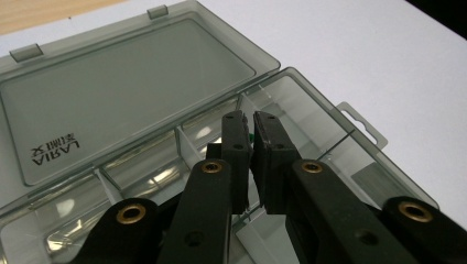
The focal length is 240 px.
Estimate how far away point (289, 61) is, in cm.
24.1
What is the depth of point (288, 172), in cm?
7.8
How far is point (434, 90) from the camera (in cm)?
25.0
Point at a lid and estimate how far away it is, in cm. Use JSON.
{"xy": [98, 87], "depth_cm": 18.8}
